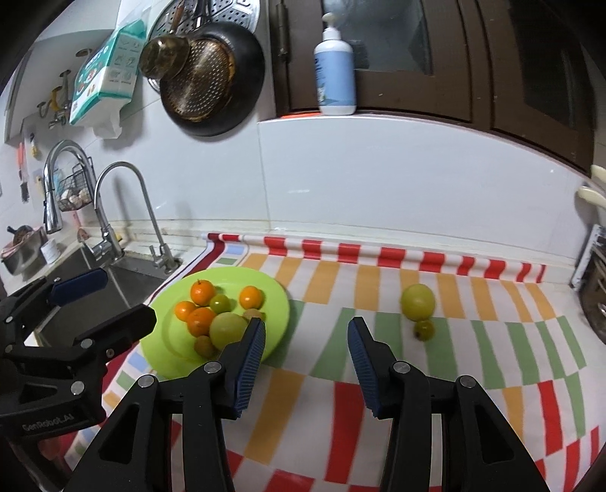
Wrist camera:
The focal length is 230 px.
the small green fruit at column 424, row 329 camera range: 24.9cm
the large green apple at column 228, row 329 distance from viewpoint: 24.1cm
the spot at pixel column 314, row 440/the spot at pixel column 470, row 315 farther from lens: the spot at pixel column 470, row 315
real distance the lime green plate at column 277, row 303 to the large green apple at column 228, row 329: 8.8cm
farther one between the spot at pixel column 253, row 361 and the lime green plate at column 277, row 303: the lime green plate at column 277, row 303
